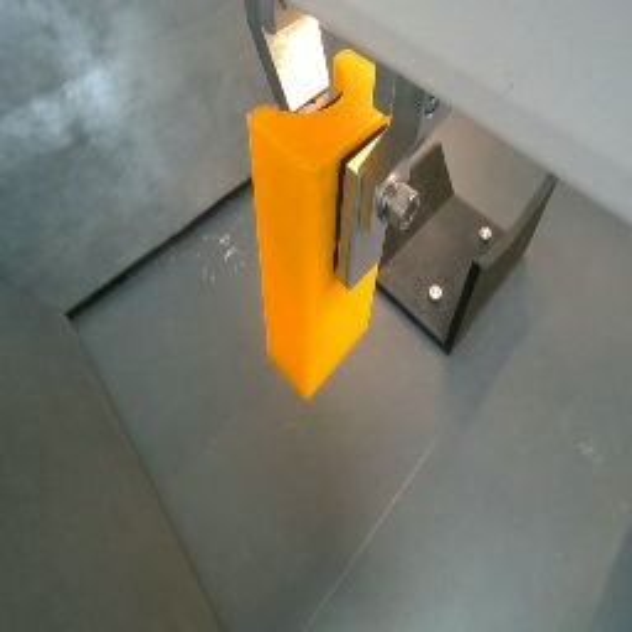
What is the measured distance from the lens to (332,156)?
0.116 meters

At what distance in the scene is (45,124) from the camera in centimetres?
30.3

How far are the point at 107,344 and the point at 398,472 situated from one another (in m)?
0.233

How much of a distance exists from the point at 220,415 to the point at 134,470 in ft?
0.200

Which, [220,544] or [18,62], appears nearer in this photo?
[220,544]

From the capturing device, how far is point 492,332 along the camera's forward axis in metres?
0.307

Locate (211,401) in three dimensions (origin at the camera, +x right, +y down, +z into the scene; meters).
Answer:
(-0.071, 0.045, 0.281)

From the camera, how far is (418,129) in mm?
100

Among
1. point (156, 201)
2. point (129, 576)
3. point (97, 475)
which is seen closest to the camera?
point (129, 576)

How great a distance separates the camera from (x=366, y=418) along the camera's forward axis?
273mm

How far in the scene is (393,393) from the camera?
282mm

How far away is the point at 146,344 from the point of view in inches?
11.97

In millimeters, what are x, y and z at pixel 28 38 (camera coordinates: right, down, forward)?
(-219, -164, 300)

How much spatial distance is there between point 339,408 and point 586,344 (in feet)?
0.657

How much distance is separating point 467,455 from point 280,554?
13.3 cm

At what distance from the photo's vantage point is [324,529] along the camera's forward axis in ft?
0.784

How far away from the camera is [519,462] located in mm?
257

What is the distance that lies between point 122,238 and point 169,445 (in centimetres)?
14.6

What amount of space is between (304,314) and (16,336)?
22.1cm

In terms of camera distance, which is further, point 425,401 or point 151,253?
point 151,253

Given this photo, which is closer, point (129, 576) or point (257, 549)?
point (129, 576)

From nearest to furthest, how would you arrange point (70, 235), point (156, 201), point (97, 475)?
1. point (97, 475)
2. point (70, 235)
3. point (156, 201)

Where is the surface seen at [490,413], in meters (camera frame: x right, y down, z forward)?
(0.129, 0.051, 0.274)
